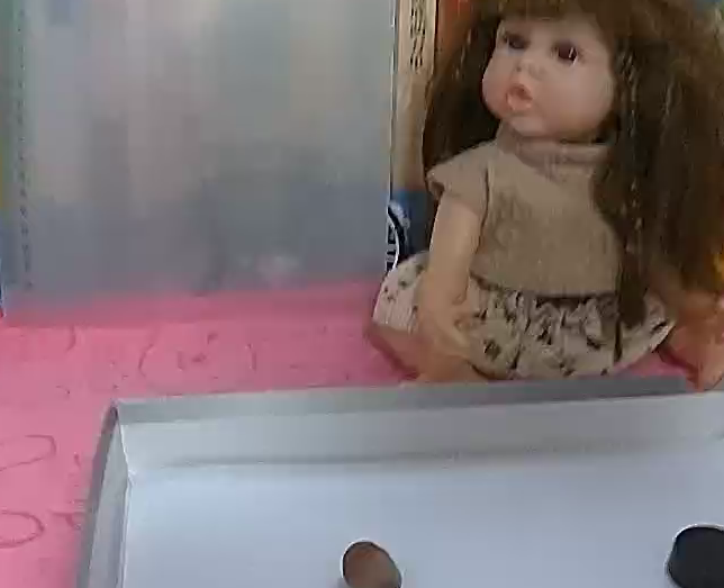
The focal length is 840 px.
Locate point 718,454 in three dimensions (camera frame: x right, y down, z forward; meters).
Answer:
(0.165, 0.070, 0.357)

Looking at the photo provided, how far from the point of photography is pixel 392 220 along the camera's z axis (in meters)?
0.49

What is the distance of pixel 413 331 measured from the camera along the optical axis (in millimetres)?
402

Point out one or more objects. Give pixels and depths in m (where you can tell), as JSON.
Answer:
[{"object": "clear plastic board", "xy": [196, 52]}, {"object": "shallow white box lid", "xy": [196, 434], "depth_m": 0.328}, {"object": "doll", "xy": [567, 164], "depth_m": 0.408}, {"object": "black disc", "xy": [712, 563], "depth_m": 0.273}]

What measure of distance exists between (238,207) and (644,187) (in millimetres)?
224

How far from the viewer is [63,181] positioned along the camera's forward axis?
45.4cm

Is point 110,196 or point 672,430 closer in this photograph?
point 672,430

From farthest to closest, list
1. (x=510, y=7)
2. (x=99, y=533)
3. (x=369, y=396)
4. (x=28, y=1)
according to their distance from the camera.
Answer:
(x=28, y=1) > (x=510, y=7) > (x=369, y=396) > (x=99, y=533)

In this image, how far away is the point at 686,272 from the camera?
0.41 metres

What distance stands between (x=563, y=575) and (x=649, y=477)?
0.266ft

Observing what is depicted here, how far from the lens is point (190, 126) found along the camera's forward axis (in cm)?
46.5

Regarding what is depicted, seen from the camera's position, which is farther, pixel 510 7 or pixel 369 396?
pixel 510 7

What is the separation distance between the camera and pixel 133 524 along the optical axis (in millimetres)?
295

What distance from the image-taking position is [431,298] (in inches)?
15.78

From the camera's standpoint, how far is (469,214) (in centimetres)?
41.3

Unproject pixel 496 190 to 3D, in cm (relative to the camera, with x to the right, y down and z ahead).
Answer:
(6.5, -5.2, 40.9)

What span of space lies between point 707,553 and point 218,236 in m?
0.32

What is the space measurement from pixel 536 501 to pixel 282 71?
0.912ft
